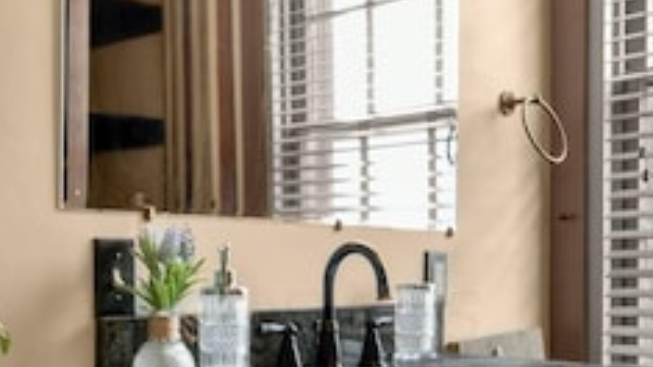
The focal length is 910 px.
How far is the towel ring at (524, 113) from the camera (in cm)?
210.2
